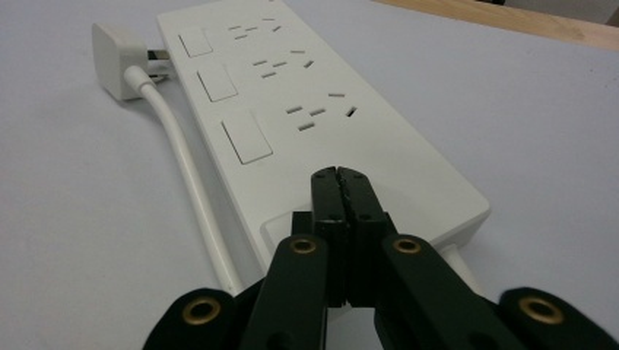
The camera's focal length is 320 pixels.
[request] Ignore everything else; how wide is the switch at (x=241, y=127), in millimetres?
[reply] About 13 millimetres, judging by the image.
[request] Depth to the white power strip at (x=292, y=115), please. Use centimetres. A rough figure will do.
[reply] 15 centimetres from the camera.
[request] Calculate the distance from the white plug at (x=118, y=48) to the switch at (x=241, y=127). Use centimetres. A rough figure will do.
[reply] Somewhere around 9 centimetres.
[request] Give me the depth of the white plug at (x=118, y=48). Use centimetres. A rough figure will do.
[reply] I'd say 17 centimetres.
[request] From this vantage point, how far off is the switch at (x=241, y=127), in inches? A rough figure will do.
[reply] 6 inches, roughly.
